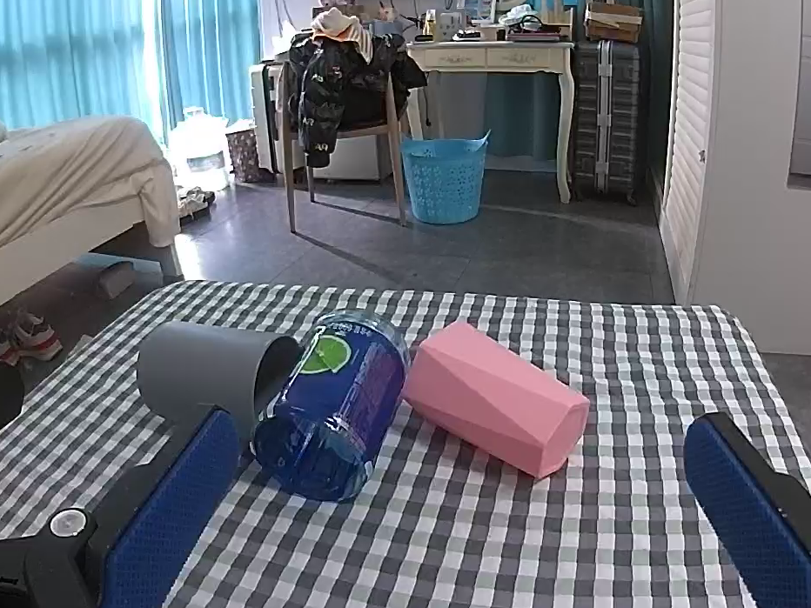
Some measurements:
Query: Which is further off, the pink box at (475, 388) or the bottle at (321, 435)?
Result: the pink box
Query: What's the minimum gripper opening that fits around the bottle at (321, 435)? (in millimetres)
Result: 59 mm
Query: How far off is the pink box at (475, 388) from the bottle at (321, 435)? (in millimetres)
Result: 89 mm
